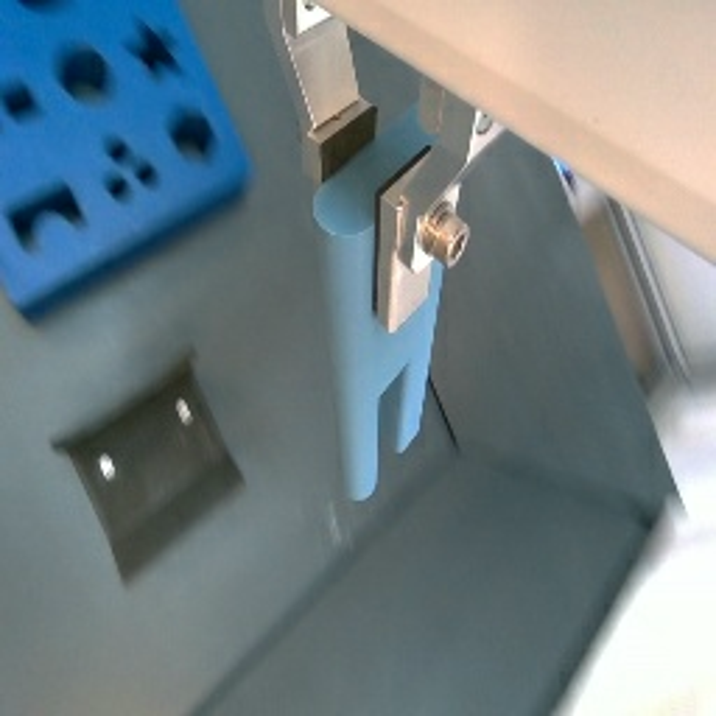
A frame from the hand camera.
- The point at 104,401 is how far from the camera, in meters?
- About 0.409 m.
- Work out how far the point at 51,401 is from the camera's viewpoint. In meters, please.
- About 0.391 m.
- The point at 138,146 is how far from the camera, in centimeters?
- About 40.1 cm.
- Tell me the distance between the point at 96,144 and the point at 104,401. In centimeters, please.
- About 17.6 cm.
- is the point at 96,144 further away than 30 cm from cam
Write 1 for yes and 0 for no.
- 1
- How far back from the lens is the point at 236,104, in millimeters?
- About 499 mm.
